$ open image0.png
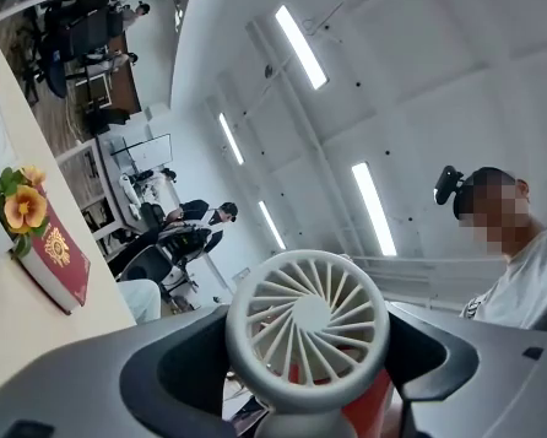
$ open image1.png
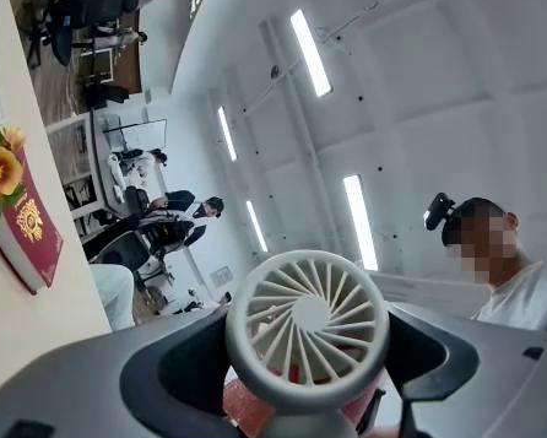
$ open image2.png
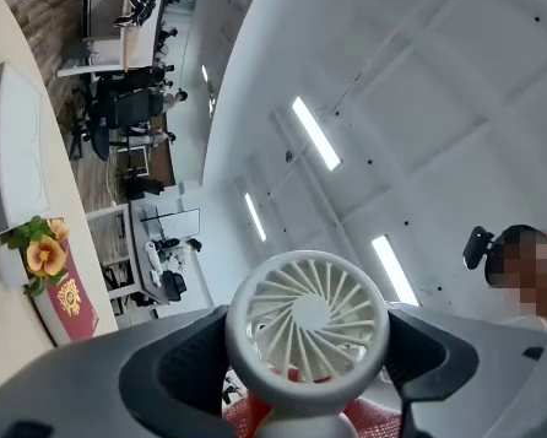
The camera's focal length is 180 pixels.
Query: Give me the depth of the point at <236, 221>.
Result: 5.5 m
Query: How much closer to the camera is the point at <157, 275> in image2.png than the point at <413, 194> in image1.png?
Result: 0.4 m
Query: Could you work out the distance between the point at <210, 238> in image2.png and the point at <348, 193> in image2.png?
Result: 3.8 m
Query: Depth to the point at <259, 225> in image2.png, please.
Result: 4.3 m
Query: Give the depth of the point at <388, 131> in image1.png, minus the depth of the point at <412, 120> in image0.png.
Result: 0.3 m
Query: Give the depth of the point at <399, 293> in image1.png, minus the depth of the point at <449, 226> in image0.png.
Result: 0.7 m
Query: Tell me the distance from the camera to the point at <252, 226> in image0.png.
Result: 5.4 m
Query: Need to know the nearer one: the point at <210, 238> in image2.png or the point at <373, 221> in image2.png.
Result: the point at <373, 221> in image2.png
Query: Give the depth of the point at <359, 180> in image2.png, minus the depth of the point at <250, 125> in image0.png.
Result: -1.4 m
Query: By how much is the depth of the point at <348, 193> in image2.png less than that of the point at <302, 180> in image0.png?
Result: 0.7 m
